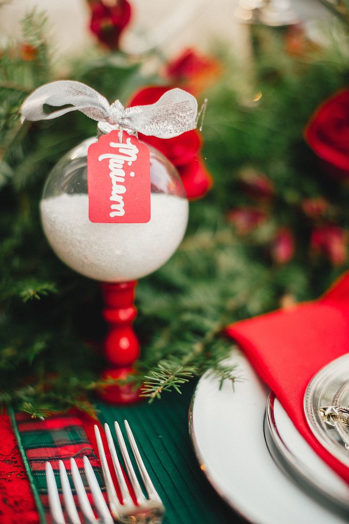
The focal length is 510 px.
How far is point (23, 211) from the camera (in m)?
0.36
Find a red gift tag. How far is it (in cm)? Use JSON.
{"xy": [118, 179], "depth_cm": 25.5}
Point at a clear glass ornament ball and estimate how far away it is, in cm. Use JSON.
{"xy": [112, 238], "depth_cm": 26.1}
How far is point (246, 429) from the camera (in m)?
0.24
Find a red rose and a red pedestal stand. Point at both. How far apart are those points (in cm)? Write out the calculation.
Red rose: at (178, 149), depth ≈ 31.3 cm
Red pedestal stand: at (119, 339), depth ≈ 31.1 cm
Difference across the image ≈ 12.2 cm
Depth difference = 31.3 − 31.1 = 0.2 cm
Distance = √(difference across the image² + depth difference²) = √(12.2² + 0.2²) = 12.2 cm
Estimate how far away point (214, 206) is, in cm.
42.3
